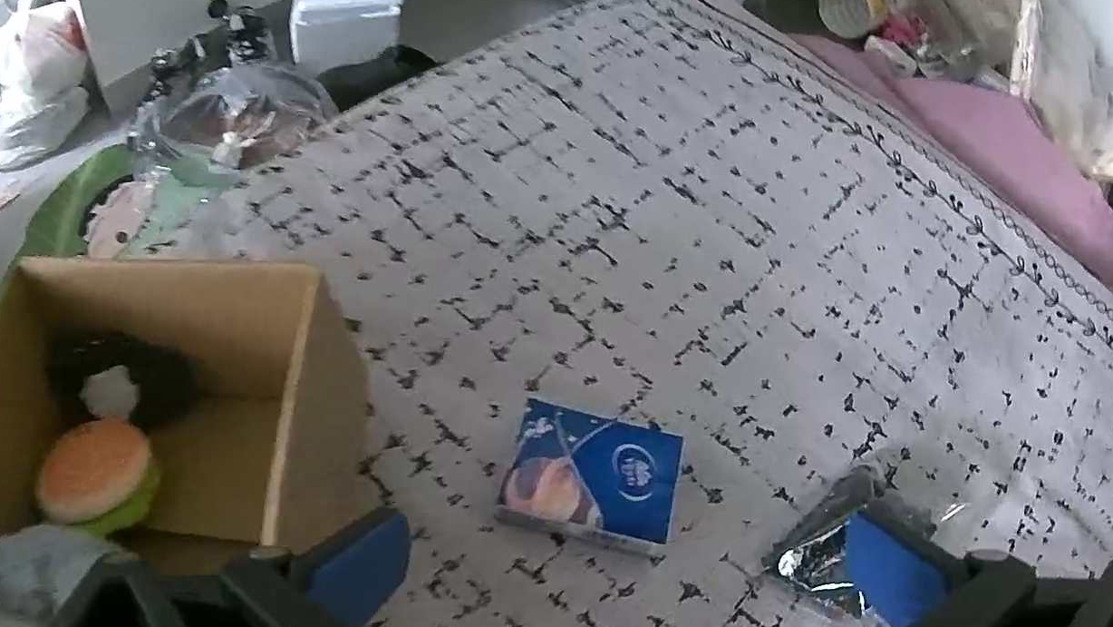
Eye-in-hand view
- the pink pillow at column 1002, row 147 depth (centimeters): 49.1
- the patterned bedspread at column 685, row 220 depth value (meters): 0.374
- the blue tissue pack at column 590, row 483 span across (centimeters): 6.7
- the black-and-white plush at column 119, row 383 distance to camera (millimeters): 228
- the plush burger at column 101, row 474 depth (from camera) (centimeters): 20.6
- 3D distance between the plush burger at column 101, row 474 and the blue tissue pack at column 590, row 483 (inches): 8.1
